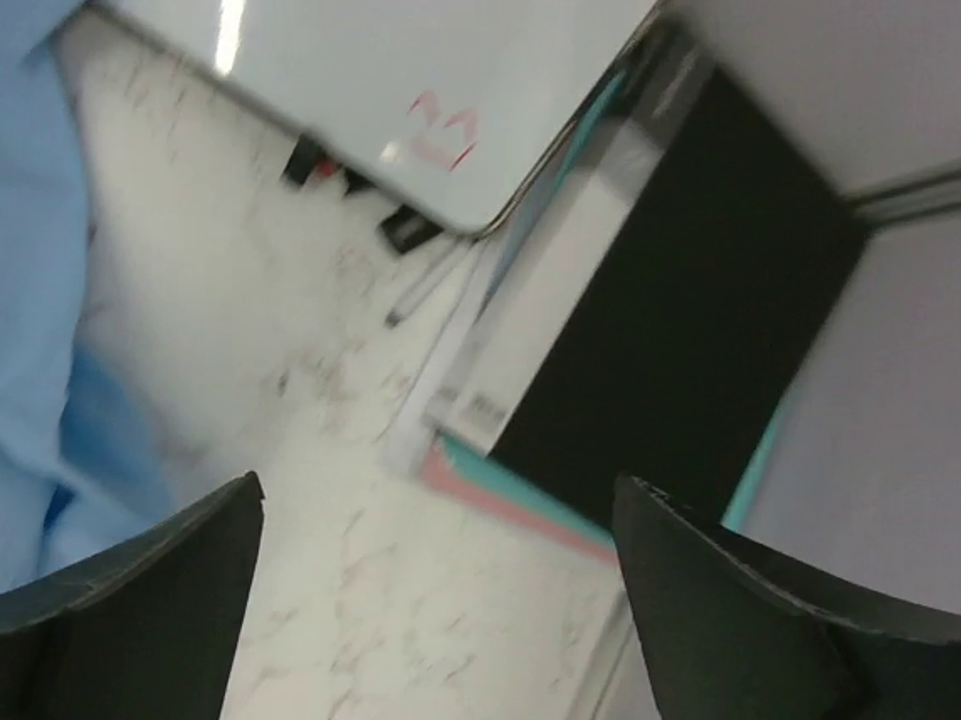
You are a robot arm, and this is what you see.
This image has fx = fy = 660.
Toward the cloth near (x=34, y=469), the whiteboard near (x=441, y=99) must move in the image in this vertical direction: down.
Relative to the cloth near (x=34, y=469), the whiteboard near (x=441, y=99) is on the right in the image.
